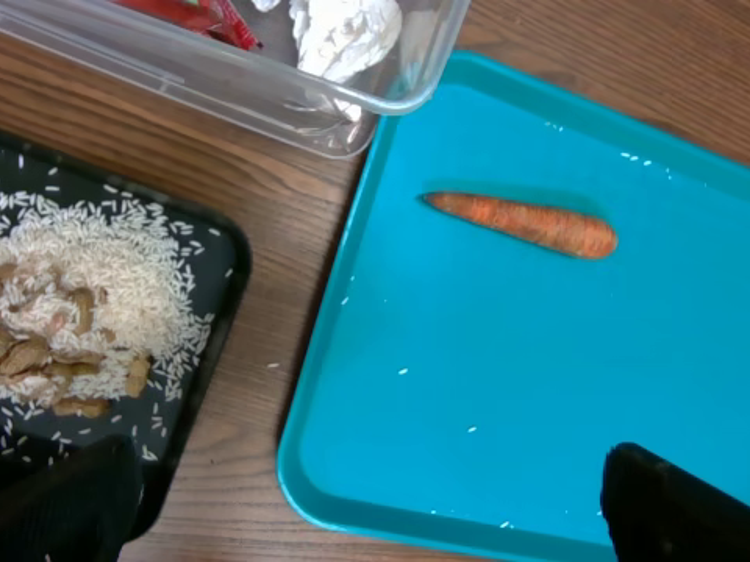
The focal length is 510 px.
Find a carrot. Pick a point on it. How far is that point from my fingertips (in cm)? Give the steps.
Where the fingertips would meet: pixel (367, 462), depth ≈ 9.5 cm
Carrot: pixel (564, 231), depth ≈ 30.9 cm
Forward = object depth - fingertip depth = 30.9 - 9.5 = 21.4 cm
Right of the fingertips ≈ 11.8 cm
Down from the fingertips ≈ -6.5 cm
Straight-line distance = √(forward² + right² + down²) = √(21.4² + 11.8² + (-6.5)²) = 25.3 cm
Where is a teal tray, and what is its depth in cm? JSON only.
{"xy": [508, 356], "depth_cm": 33.8}
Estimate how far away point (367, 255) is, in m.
0.309
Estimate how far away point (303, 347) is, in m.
0.312
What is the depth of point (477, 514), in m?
0.350
